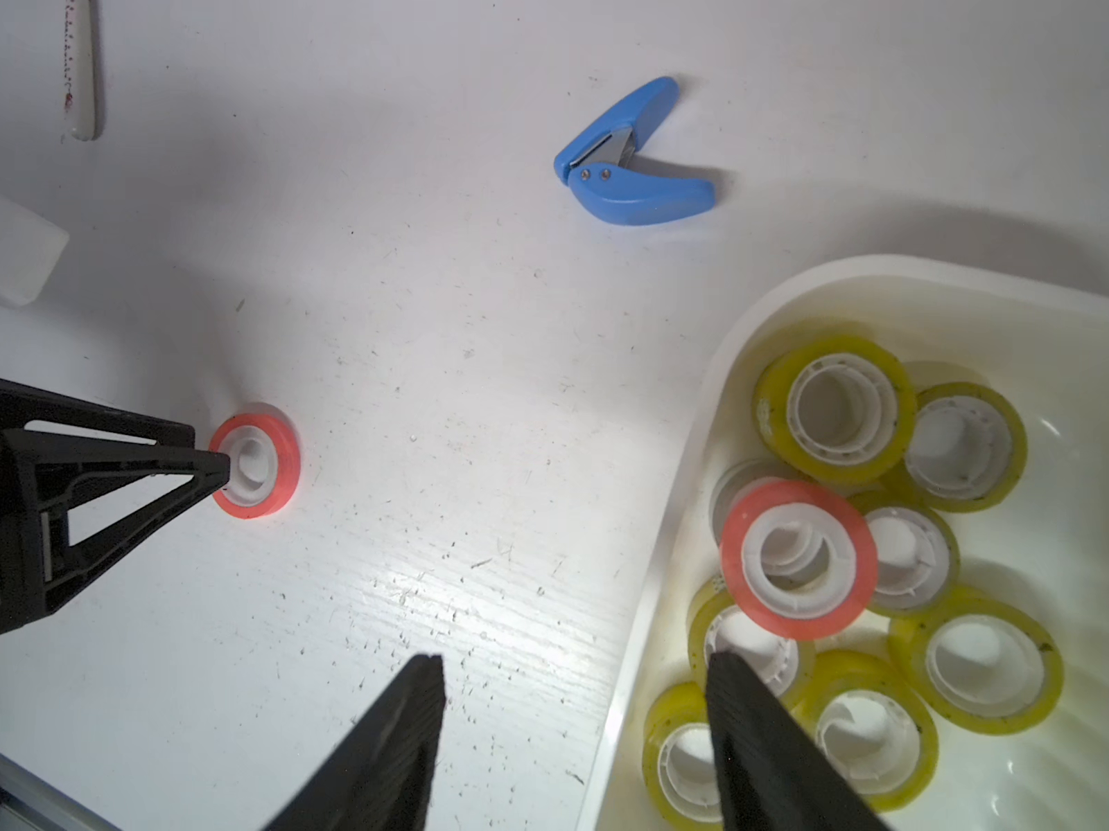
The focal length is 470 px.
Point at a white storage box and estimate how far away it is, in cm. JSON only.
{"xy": [1103, 549], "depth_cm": 17.8}
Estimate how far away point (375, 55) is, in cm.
24.5
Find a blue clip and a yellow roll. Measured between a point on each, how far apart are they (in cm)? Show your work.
Blue clip: pixel (626, 197), depth ≈ 19.4 cm
Yellow roll: pixel (973, 653), depth ≈ 18.5 cm
Gap across the image ≈ 22.0 cm
Depth gap = 19.4 − 18.5 = 0.9 cm
Total distance = √(gap across the image² + depth gap²) = √(22.0² + 0.9²) = 22.0 cm
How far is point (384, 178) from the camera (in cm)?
24.2
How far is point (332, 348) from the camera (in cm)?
24.3
